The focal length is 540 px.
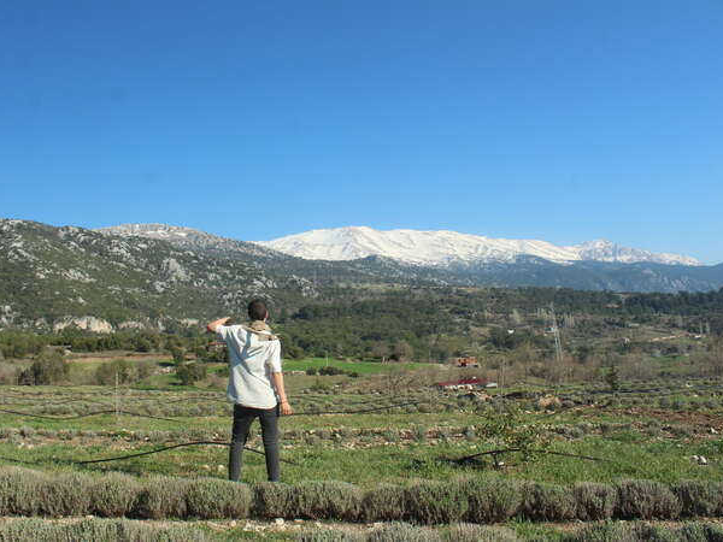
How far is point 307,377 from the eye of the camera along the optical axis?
218 feet

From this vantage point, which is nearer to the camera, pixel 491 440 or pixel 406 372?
pixel 491 440

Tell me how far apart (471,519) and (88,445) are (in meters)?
8.87

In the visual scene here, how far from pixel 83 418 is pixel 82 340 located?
6224 cm

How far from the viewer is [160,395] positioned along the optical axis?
40613 millimetres

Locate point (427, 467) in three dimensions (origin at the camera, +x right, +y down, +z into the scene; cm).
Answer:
(100, 303, 836)

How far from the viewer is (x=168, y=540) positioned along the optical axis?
13.3 ft

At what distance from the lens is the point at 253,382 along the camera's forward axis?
20.6 feet

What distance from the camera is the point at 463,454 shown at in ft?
32.0

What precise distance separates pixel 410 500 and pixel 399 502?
0.39 feet

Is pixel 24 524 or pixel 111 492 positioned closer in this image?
pixel 24 524

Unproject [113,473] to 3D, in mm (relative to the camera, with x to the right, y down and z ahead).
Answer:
(-2847, 2336, 6139)

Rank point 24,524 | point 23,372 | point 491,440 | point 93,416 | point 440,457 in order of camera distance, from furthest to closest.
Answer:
point 23,372
point 93,416
point 491,440
point 440,457
point 24,524

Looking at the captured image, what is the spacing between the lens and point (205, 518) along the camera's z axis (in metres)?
5.49

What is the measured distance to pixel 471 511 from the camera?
5747mm

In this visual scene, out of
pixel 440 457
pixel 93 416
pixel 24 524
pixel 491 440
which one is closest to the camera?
pixel 24 524

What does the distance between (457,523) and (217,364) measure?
70.8 m

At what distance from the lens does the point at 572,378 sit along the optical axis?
56041mm

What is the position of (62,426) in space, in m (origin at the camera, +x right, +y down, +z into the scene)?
(-8.70, 4.54, 15.46)

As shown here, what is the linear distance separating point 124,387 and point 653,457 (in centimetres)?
5008

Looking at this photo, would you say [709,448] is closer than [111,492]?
No

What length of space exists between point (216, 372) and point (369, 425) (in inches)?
1969

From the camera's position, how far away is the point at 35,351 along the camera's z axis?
66141mm
